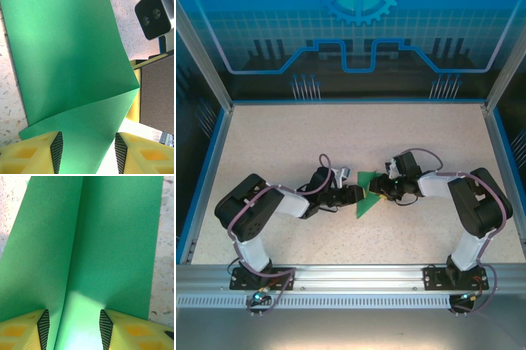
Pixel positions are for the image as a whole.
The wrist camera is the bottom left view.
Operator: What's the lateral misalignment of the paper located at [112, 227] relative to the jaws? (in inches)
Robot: The left/right gap between the gripper fingers and the paper located at [112, 227] measures 0.8 in right.
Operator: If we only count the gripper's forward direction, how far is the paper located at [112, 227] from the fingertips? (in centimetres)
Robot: Measured along the approach axis, the fingertips are short of the paper located at [112, 227] by 0.8 cm.
